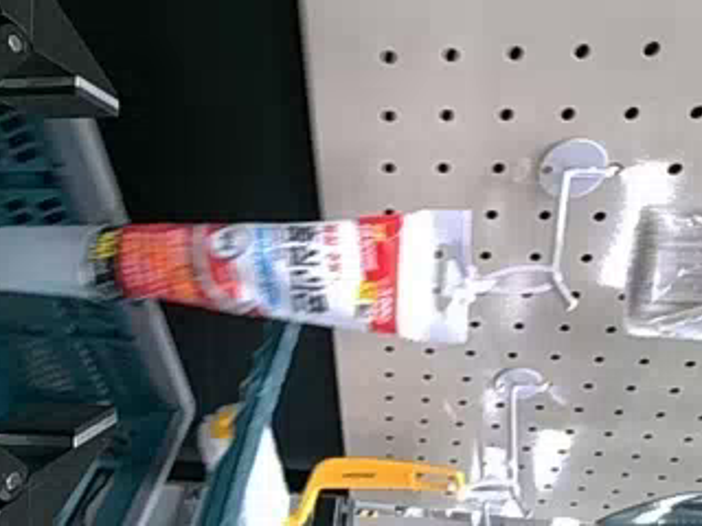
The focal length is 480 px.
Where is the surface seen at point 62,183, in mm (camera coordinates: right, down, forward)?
(-161, -45, 258)

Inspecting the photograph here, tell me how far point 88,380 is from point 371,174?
0.273m

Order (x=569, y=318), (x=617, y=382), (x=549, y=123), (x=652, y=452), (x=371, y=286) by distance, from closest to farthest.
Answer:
(x=371, y=286) < (x=549, y=123) < (x=569, y=318) < (x=617, y=382) < (x=652, y=452)

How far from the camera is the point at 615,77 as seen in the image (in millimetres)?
222

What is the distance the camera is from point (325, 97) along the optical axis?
242 mm

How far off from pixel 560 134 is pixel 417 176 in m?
0.074

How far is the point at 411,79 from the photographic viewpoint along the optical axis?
9.15 inches

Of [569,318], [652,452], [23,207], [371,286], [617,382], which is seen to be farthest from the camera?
[652,452]

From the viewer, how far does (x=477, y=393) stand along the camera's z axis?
1.210 ft

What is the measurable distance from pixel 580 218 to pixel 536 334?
9.2cm

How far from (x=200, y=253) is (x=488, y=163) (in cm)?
15.7

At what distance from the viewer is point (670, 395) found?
13.67 inches

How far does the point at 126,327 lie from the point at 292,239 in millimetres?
195

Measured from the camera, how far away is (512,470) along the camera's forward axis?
1.396ft

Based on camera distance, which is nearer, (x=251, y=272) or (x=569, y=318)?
(x=251, y=272)

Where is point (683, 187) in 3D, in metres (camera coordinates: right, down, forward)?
(0.172, -0.039, 0.251)

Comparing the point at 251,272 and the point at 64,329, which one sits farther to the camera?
the point at 64,329

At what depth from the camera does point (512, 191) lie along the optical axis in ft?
0.861

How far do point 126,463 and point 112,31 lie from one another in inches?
11.40

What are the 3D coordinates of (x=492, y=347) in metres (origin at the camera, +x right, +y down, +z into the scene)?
(0.099, 0.059, 0.336)

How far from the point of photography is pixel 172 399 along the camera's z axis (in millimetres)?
358

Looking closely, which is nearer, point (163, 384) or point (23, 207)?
point (23, 207)

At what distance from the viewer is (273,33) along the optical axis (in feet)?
0.849
